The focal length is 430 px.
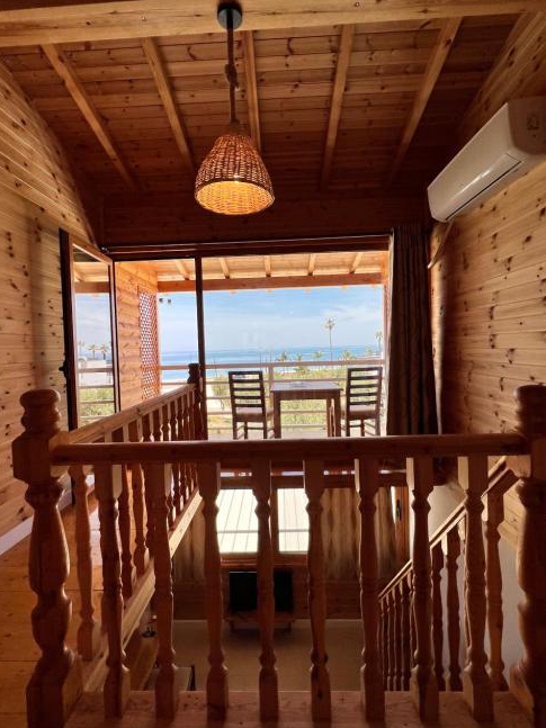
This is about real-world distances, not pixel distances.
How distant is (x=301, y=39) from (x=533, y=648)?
3.22m

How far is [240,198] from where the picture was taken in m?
2.21

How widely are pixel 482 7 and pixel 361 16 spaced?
1.79 feet

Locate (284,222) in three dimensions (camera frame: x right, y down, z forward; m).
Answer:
(0.10, -1.34, 4.07)

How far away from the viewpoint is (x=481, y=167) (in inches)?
99.6

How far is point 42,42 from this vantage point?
2.05 meters

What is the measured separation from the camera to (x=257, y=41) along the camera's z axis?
2677 millimetres

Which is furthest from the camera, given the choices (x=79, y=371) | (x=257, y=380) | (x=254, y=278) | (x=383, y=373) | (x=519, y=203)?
(x=254, y=278)

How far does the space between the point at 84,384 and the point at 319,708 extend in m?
3.23

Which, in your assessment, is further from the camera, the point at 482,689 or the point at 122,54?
the point at 122,54

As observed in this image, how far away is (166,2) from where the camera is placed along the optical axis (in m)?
1.86

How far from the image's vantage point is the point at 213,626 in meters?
1.19

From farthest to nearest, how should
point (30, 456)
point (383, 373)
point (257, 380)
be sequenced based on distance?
point (383, 373), point (257, 380), point (30, 456)

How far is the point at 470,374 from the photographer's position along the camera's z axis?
332cm

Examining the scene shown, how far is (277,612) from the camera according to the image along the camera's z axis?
15.1ft

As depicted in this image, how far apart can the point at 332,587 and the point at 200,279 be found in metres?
3.64

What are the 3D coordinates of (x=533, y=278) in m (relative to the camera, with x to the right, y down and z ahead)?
(1.42, -0.47, 2.38)

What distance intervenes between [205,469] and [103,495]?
0.30 metres

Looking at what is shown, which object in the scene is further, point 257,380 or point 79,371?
point 257,380

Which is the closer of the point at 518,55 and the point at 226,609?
the point at 518,55

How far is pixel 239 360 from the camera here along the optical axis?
5875 millimetres

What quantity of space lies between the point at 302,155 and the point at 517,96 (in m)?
1.70

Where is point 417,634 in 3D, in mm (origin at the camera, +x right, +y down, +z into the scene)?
(390, 734, 1183)
